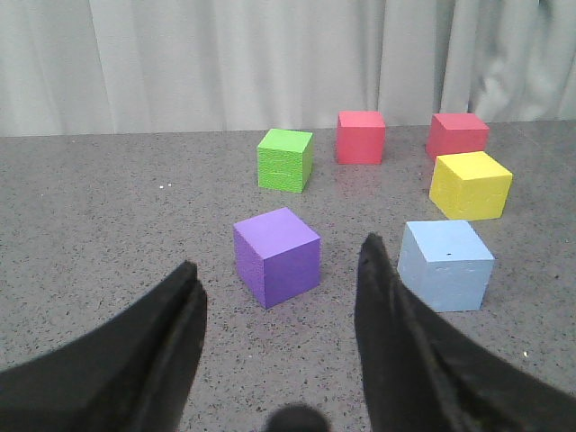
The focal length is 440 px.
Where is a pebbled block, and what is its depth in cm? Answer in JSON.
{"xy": [361, 132], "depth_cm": 61.8}
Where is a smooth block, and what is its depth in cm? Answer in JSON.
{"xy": [471, 184], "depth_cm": 49.4}
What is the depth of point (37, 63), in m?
0.672
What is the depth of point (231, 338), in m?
0.375
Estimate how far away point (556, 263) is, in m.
0.460
